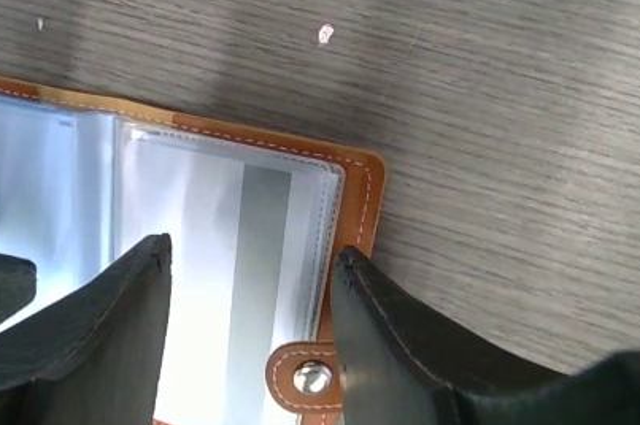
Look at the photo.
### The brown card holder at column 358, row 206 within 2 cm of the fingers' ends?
no

